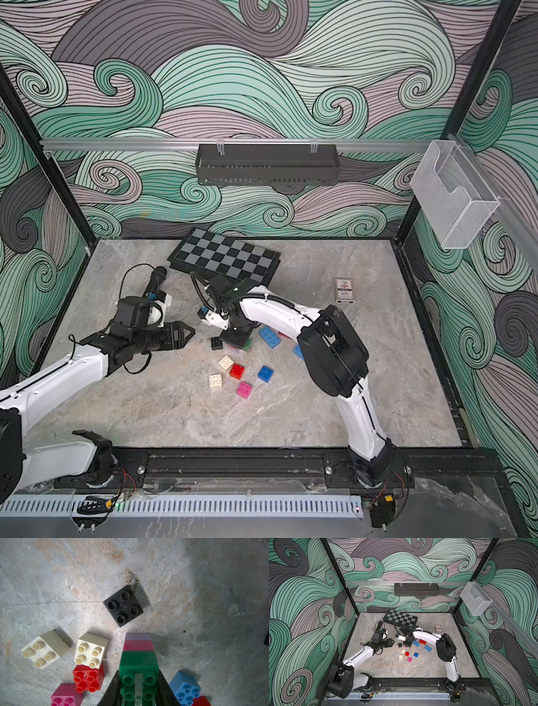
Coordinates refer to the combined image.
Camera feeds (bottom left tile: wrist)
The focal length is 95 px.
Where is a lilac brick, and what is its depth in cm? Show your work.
Position in the image: (137, 636)
Edge pixels: (125, 636), (150, 636)
Size in pixels = 150 - 125 = 25 px
Real size ~ 3.1 cm
Distance from the camera = focal length * real size / size in pixels = 95 * 3.1 / 25 = 11.8 cm
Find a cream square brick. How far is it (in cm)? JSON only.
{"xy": [91, 649], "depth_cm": 11.1}
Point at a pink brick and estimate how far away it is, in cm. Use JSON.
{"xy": [138, 645], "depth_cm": 9.9}
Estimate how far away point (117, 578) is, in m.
0.107
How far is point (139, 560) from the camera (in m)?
0.102
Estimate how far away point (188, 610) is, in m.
0.122
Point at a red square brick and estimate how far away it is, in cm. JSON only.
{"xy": [87, 677], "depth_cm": 11.8}
